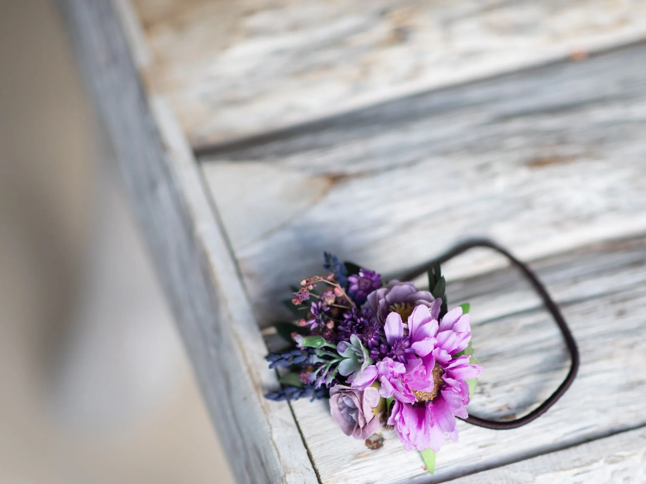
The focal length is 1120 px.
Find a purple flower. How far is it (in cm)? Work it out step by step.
Pixel: (425, 375)
Edge pixels: (422, 449), (428, 305)
Size in pixels = √((428 − 422)² + (449 − 305)²) = 144 px
Real size ≈ 4.4 cm
Depth = focal length × real size ÷ size in pixels = 1120 × 4.4 ÷ 144 = 34.2 cm
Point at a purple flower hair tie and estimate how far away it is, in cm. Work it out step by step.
Pixel: (393, 352)
Edge pixels: (275, 328), (576, 372)
Size in pixels = √((576 − 275)² + (372 − 328)²) = 304 px
Real size ≈ 9.6 cm
Depth = focal length × real size ÷ size in pixels = 1120 × 9.6 ÷ 304 = 35.4 cm
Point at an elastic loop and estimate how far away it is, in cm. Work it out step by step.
Pixel: (549, 307)
Edge pixels: (473, 238), (549, 407)
Size in pixels = √((549 − 473)² + (407 − 238)²) = 185 px
Real size ≈ 6.6 cm
Depth = focal length × real size ÷ size in pixels = 1120 × 6.6 ÷ 185 = 40.0 cm
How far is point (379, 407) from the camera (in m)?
0.358
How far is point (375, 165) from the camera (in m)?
0.444
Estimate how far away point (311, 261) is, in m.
0.418
